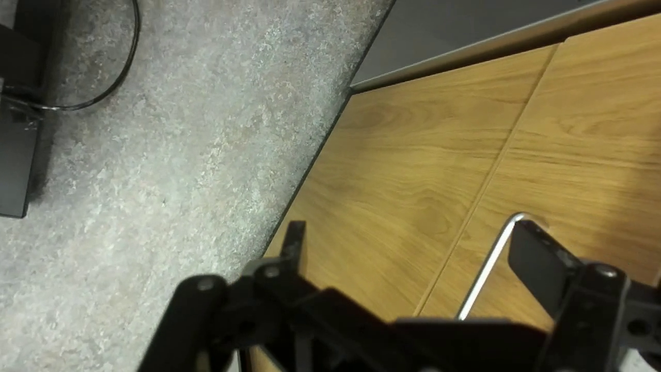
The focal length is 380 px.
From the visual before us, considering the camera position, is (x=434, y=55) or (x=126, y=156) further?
(x=126, y=156)

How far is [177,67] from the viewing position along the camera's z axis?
881mm

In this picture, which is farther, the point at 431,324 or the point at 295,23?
the point at 295,23

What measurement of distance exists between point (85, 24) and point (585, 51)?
3.000 ft

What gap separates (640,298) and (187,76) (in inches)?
36.90

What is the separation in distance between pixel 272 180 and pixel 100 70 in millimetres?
453

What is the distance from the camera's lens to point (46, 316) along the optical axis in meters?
0.872

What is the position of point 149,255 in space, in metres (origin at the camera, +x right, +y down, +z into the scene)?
(-0.444, 0.168, 0.924)

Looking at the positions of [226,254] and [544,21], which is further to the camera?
[226,254]

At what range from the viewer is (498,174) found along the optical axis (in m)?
0.344

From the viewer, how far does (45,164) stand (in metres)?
0.824

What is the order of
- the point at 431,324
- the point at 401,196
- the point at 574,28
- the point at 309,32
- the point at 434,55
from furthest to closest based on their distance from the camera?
1. the point at 309,32
2. the point at 434,55
3. the point at 401,196
4. the point at 574,28
5. the point at 431,324

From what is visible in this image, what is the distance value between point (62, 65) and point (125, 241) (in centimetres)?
40.7

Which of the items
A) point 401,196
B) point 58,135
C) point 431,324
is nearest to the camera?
point 431,324

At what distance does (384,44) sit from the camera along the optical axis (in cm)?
80.2

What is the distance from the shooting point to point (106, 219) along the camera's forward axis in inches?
34.67

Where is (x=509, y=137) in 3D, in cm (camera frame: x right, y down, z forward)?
(16.7, -4.6, 35.6)

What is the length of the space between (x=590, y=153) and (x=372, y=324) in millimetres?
263

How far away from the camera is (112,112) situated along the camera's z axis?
0.853 meters

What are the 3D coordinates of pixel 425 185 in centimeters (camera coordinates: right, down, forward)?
(10.8, -0.2, 43.8)

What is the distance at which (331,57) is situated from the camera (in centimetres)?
98.8

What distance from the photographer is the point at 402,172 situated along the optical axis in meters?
0.502

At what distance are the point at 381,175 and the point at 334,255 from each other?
136mm
